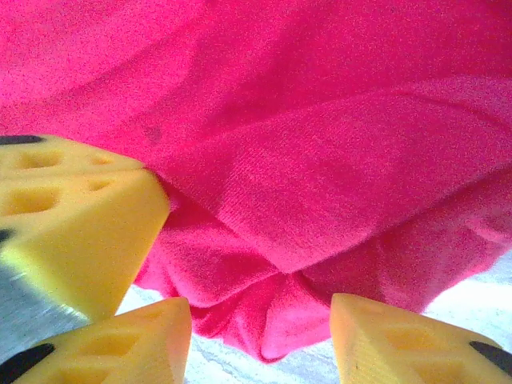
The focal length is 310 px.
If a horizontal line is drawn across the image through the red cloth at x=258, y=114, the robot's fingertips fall below it.
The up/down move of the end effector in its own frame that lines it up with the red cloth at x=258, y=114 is 3.9 cm up.
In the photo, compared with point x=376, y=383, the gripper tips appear higher.
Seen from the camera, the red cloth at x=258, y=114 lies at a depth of 16.5 cm.
